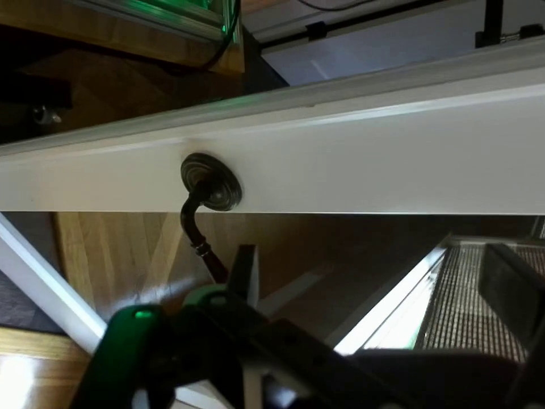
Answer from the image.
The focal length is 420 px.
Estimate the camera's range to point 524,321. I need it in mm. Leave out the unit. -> 127
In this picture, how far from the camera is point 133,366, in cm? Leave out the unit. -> 9.1
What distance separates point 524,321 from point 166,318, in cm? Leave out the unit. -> 10.8
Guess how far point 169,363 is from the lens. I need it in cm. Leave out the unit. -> 11.3
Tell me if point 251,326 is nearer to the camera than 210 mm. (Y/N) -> Y
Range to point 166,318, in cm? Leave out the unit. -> 11.2
